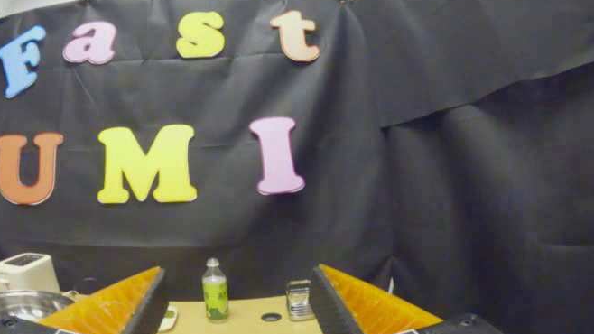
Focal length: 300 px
Could you estimate how far the green bottle at <215, 290> is from the camera?
63.9cm

Tell me the distance from the camera to the spot at <299, 300>.
68.8cm

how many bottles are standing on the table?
there is one bottle on the table.

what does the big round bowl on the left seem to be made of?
shiny metal

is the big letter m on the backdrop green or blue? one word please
yellow

Distance, the spot at <299, 300> to the green bottle at <215, 290>?
21.9cm

